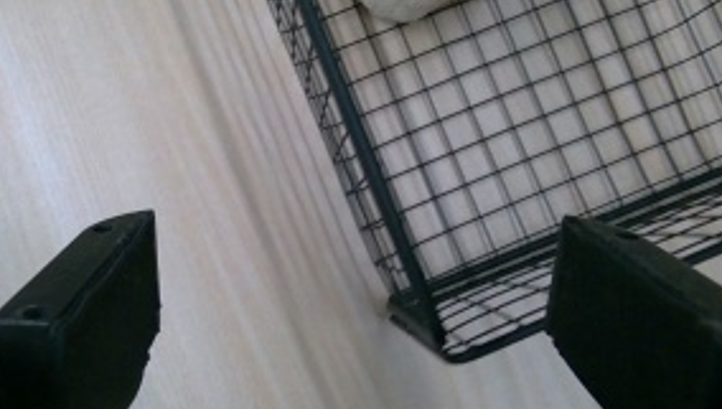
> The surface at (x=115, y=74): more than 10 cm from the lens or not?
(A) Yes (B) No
A
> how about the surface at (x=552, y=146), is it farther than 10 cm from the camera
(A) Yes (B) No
A
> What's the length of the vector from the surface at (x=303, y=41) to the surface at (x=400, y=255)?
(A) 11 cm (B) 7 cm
A
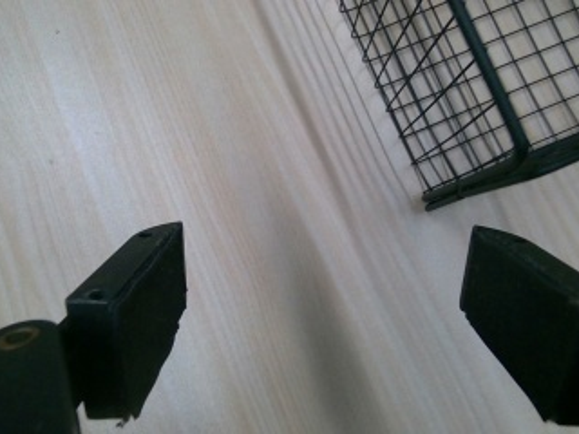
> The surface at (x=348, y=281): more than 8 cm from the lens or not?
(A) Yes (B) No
A
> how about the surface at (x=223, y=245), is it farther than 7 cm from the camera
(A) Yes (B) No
A
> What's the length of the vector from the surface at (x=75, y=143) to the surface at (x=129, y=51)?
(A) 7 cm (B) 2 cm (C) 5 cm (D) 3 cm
C
